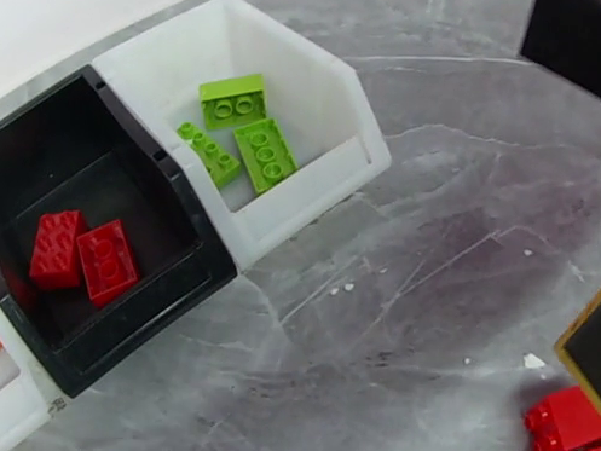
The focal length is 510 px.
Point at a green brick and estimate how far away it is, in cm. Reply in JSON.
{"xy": [266, 152], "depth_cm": 34.5}
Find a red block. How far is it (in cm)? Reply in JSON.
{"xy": [104, 250], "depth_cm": 28.6}
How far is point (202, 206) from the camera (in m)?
0.256
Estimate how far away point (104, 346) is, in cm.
23.8
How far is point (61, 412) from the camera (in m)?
0.250
